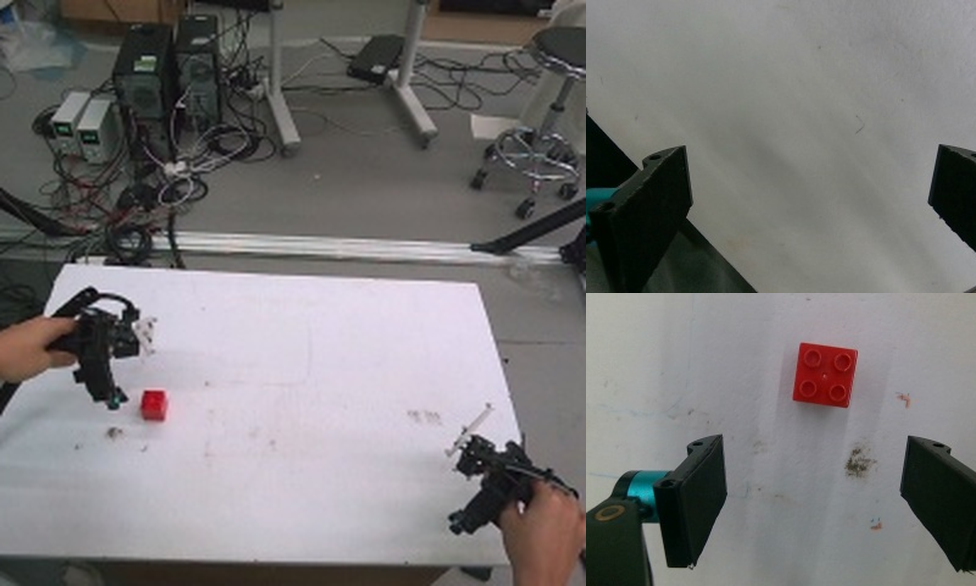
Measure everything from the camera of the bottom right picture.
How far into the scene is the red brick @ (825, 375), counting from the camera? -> ~0.145 m
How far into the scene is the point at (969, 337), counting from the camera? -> ~0.169 m
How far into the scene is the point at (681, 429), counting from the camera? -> ~0.197 m
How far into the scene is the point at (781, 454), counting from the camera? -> ~0.195 m
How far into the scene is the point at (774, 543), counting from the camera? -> ~0.211 m
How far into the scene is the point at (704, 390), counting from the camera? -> ~0.190 m
